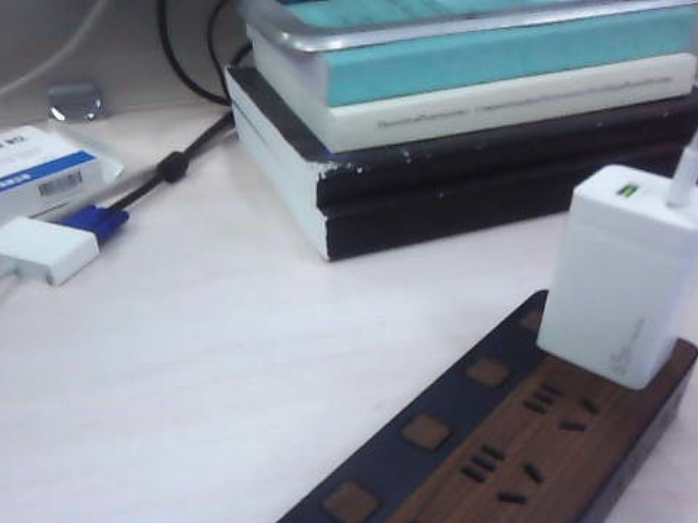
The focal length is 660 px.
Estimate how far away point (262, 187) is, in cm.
46.4
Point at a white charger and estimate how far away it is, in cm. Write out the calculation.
Location: (628, 276)
Opposite edges: (583, 367), (661, 175)
Span in pixels = sqrt((661 - 583)**2 + (367 - 175)**2) = 207 px
True span ~ 7.4 cm
Distance from the camera = focal length * true span / span in pixels = 660 * 7.4 / 207 = 23.6 cm
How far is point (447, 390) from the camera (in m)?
0.252
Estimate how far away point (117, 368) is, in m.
0.319
